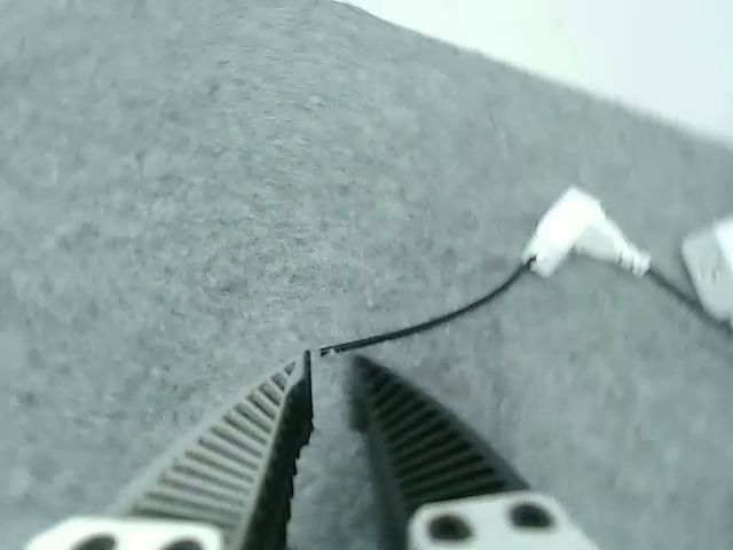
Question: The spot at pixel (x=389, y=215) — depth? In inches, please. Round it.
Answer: 11 in

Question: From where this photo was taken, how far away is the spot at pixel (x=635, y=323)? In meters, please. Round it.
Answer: 0.29 m

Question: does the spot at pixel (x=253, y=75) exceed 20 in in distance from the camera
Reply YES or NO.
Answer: NO

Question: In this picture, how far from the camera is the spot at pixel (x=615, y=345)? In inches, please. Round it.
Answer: 11 in

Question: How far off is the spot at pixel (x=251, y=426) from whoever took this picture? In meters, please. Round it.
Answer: 0.10 m

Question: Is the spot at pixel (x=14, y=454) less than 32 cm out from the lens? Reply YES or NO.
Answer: YES

